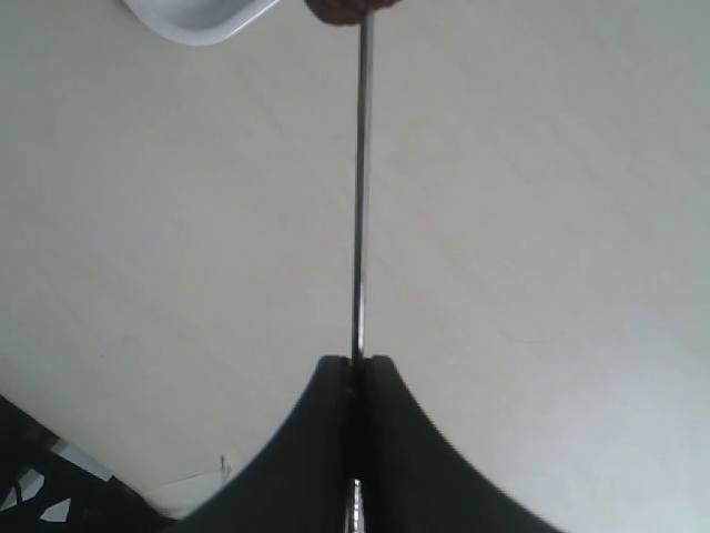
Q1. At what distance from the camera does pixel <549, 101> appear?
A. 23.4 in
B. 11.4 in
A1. B. 11.4 in

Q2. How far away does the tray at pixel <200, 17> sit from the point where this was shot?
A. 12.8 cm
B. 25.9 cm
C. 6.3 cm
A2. B. 25.9 cm

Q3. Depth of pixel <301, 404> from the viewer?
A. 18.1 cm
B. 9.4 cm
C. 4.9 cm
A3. B. 9.4 cm

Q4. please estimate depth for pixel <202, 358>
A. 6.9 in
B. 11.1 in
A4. B. 11.1 in

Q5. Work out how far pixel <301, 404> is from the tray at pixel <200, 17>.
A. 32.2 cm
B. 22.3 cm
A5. B. 22.3 cm

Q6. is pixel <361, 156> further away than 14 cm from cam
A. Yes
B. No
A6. A. Yes

